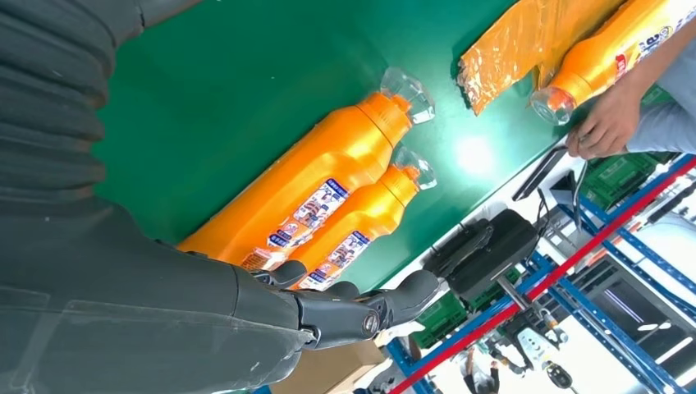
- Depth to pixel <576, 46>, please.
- about 19.2 inches
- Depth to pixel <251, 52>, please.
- about 10.4 inches
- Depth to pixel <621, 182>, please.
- about 92.7 inches
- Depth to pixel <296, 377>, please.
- about 30.2 inches
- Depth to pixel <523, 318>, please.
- about 140.0 inches
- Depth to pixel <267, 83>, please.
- about 11.3 inches
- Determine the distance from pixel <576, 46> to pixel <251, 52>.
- about 18.2 inches
